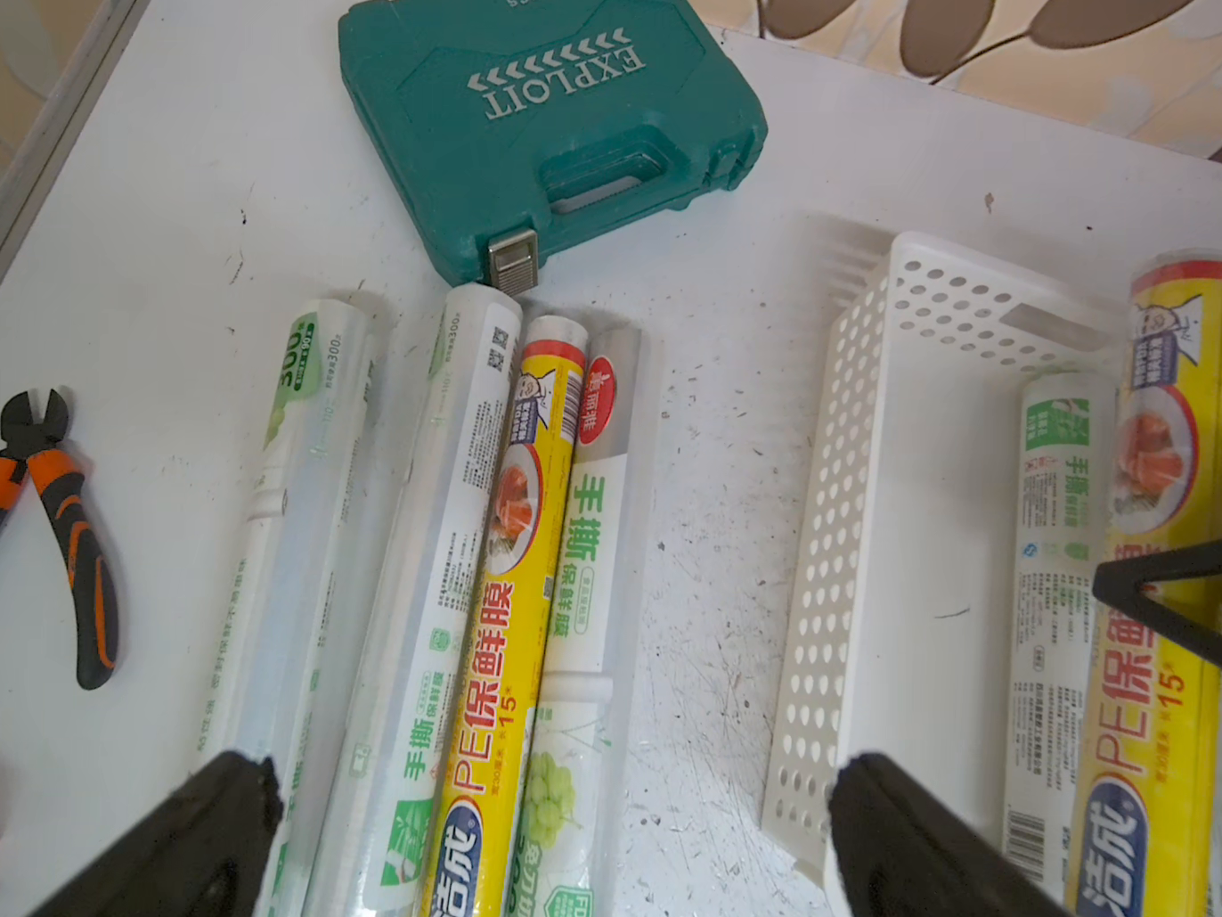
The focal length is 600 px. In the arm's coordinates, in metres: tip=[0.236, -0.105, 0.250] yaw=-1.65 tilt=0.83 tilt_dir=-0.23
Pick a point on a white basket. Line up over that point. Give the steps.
White basket: pixel (826, 515)
Where the gripper would land: (484, 713)
Gap right in the picture ≈ 0.193 m
Gap up in the picture ≈ 0.097 m
Picture right, in the arm's axes = (cos(yaw), sin(yaw)) = (cos(-1.65), sin(-1.65)) = (-0.079, -0.997)
Picture up, in the arm's axes = (-sin(yaw), cos(yaw)) = (0.997, -0.079)
Move = gap right × picture right + gap up × picture up = 0.193 × (-0.079, -0.997) + 0.097 × (0.997, -0.079) = (0.081, -0.200) m
Target = tip + move = (0.236, -0.105) + (0.081, -0.200) = (0.317, -0.305) m
Distance to move = √(0.081² + (-0.200)²) = 0.216 m
Lined up already (within 0.02 m)? 0.216 ≥ 0.02, so no
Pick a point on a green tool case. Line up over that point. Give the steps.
Green tool case: pixel (552, 98)
Where the gripper would land: (484, 713)
Gap right in the picture ≈ 0.030 m
Gap up in the picture ≈ 0.343 m
Picture right, in the arm's axes = (cos(yaw), sin(yaw)) = (cos(-1.65), sin(-1.65)) = (-0.079, -0.997)
Picture up, in the arm's axes = (-sin(yaw), cos(yaw)) = (0.997, -0.079)
Move = gap right × picture right + gap up × picture up = 0.030 × (-0.079, -0.997) + 0.343 × (0.997, -0.079) = (0.340, -0.057) m
Target = tip + move = (0.236, -0.105) + (0.340, -0.057) = (0.576, -0.162) m
Distance to move = √(0.340² + (-0.057)²) = 0.345 m
Lined up already (within 0.02 m)? 0.345 ≥ 0.02, so no
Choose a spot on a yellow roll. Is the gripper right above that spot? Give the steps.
Yellow roll: pixel (1191, 448)
Where the gripper would land: (484, 713)
Gap right in the picture ≈ 0.287 m
Gap up in the picture ≈ 0.099 m
Picture right, in the arm's axes = (cos(yaw), sin(yaw)) = (cos(-1.65), sin(-1.65)) = (-0.079, -0.997)
Picture up, in the arm's axes = (-sin(yaw), cos(yaw)) = (0.997, -0.079)
Move = gap right × picture right + gap up × picture up = 0.287 × (-0.079, -0.997) + 0.099 × (0.997, -0.079) = (0.076, -0.294) m
Target = tip + move = (0.236, -0.105) + (0.076, -0.294) = (0.312, -0.399) m
Distance to move = √(0.076² + (-0.294)²) = 0.304 m
Lined up (within 0.02 m)? 0.304 ≥ 0.02, so no
